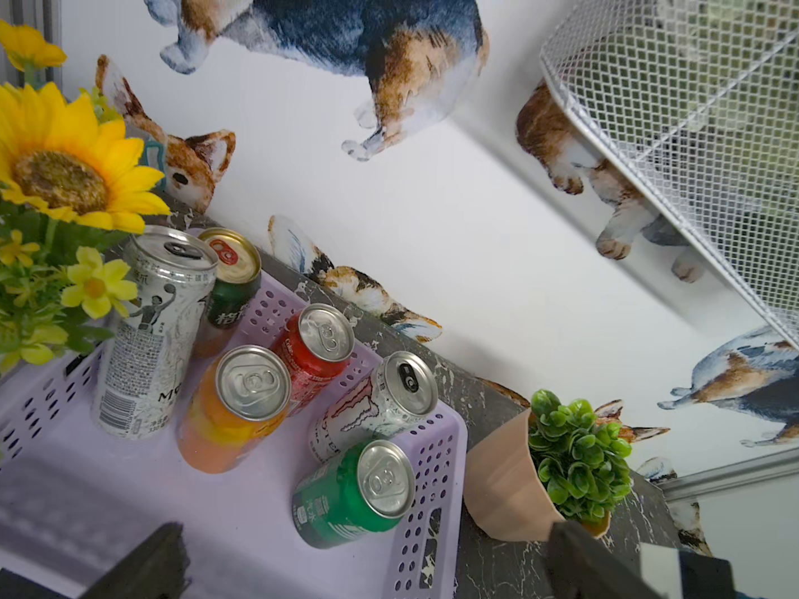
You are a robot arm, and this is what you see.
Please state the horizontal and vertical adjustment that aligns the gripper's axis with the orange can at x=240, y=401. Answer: 92 mm to the left / 72 mm down.
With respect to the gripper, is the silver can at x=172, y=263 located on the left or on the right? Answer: Left.
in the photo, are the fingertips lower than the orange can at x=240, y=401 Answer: Yes.
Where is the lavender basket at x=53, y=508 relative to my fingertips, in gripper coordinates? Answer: 226 mm to the left / 138 mm down / 121 mm forward.
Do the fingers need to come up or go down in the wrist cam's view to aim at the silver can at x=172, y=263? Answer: Up.
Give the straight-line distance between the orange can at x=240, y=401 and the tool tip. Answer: Around 191 mm.
